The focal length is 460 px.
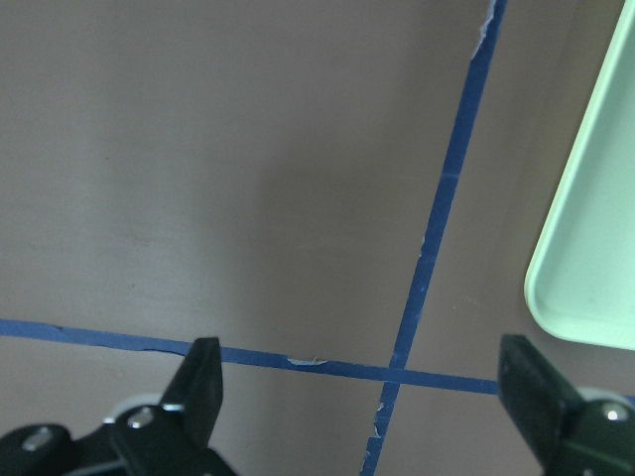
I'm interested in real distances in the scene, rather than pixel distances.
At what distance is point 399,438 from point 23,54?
28.5 cm

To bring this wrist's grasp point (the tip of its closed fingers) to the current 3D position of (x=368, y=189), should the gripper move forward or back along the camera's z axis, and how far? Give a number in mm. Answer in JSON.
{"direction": "forward", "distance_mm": 73}

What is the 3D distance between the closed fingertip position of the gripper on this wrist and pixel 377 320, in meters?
0.100

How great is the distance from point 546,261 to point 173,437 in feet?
0.714

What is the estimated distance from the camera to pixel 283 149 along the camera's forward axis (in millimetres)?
224

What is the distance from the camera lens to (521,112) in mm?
224

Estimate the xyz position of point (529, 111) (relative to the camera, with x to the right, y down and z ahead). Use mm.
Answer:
(98, -60, 224)

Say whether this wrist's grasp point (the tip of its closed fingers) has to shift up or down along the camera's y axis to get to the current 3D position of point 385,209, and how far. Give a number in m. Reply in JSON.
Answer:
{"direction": "up", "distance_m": 0.052}

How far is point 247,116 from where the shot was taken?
21.8 cm

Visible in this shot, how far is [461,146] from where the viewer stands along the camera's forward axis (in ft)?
0.747

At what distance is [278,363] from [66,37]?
0.628 ft

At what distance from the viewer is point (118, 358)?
10.11 inches

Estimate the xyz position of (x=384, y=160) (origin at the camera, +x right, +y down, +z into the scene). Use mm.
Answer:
(29, -37, 228)

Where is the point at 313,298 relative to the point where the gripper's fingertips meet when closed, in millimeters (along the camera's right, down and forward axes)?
(-18, -5, 92)

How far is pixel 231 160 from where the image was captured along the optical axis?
0.224 metres

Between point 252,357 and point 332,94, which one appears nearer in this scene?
point 332,94

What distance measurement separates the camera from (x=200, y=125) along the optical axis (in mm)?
218

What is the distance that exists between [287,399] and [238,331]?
5.2 centimetres

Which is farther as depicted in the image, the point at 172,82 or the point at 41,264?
the point at 41,264

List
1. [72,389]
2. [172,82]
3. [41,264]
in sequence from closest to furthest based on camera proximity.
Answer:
[172,82]
[41,264]
[72,389]

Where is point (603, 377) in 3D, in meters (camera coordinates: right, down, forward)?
(0.168, 0.085, 0.279)

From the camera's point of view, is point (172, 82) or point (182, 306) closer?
point (172, 82)

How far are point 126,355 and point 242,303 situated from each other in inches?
2.84

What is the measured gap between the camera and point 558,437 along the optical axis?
10.6 cm

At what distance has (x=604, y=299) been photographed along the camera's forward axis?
0.260 meters

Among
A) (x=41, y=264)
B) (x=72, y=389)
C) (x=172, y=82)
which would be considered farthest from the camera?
(x=72, y=389)

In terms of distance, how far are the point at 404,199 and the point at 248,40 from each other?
0.105 meters
